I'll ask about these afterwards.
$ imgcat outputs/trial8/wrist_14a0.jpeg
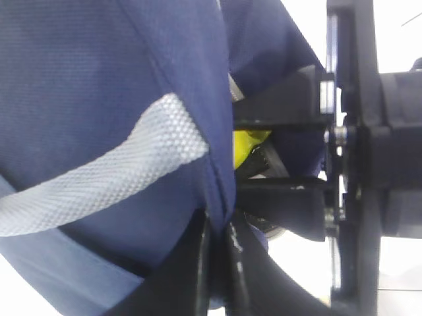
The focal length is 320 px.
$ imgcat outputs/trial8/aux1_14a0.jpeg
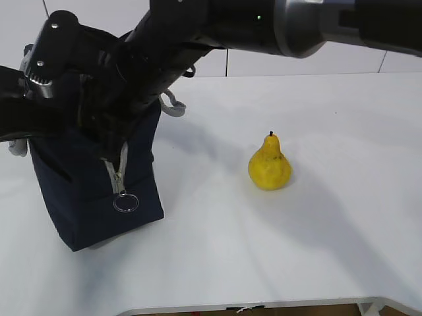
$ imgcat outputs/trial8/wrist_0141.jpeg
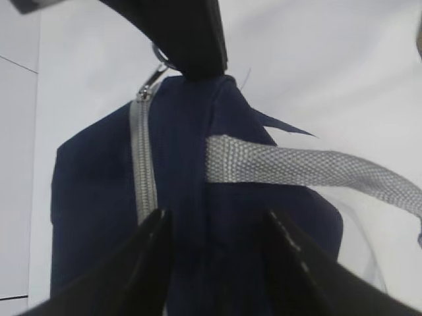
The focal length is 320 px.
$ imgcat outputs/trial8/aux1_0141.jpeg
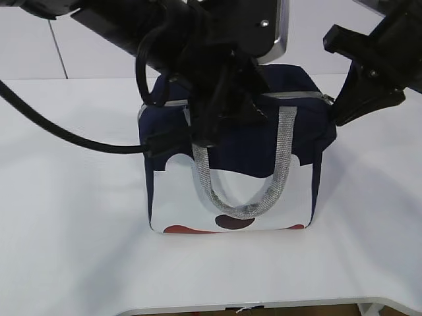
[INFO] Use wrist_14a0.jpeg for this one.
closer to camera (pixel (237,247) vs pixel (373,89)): pixel (237,247)
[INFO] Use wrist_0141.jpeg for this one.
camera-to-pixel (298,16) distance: 28.8 centimetres
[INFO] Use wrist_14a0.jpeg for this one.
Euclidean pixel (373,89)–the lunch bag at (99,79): 9.5 centimetres
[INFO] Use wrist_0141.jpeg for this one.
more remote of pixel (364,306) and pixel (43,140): pixel (43,140)
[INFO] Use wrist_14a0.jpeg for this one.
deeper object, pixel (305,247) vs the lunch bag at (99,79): pixel (305,247)
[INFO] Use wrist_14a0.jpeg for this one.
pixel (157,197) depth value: 12.0 centimetres
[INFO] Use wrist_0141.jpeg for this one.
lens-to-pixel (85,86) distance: 42.4 centimetres
